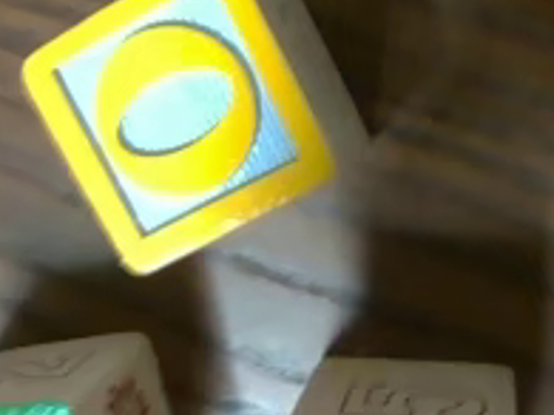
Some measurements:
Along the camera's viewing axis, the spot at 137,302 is 14.9 cm out.
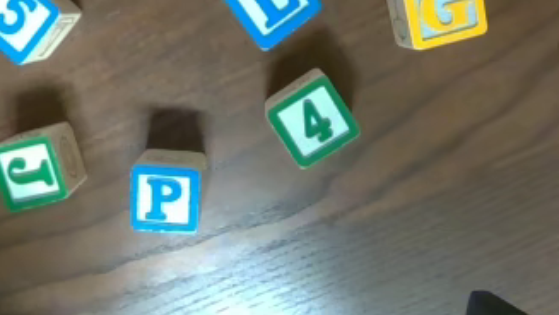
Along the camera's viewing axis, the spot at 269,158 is 26.9 cm out.
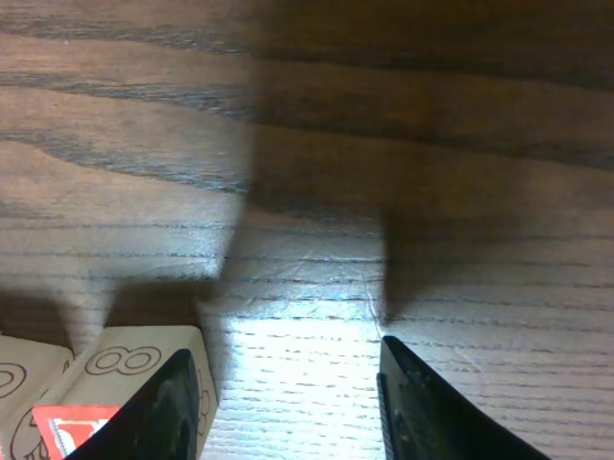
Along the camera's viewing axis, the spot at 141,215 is 10.1 cm out.
